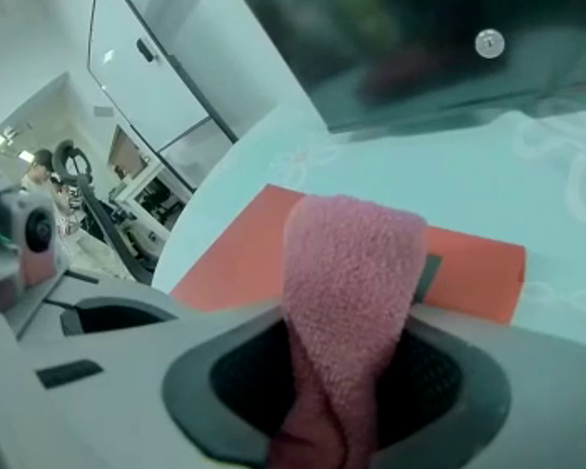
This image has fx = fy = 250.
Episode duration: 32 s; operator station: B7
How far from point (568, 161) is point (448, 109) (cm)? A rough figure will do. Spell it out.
Eleven centimetres
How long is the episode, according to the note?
The episode is 32 s long.
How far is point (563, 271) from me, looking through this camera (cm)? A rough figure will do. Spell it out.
Nine centimetres
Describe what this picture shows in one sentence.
A gripper holds a pink cloth over a pale table with an orange-red sheet on it, with a dark panel at the top and a person in the room behind on the left.
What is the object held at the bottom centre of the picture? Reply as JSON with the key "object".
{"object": "pink cloth"}
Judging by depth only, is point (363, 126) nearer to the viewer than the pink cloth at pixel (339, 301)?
No
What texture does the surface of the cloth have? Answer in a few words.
Soft, fuzzy terry-like pile
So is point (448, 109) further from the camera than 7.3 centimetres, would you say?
Yes
